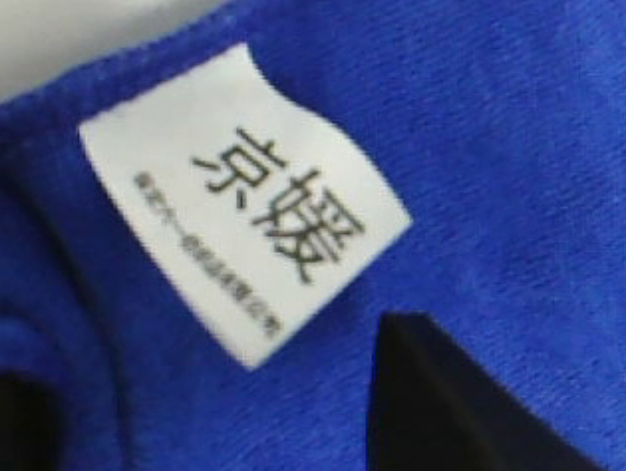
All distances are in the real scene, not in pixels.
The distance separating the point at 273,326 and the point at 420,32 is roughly 1.8 inches.
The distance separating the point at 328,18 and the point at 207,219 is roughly 1.3 inches.
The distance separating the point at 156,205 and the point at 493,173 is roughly 2.1 inches.
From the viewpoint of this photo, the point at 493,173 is 5.6 inches away.
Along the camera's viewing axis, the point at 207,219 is 4.5 inches out.
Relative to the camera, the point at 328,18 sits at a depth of 4.9 inches.
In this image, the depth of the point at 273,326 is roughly 4.6 inches.
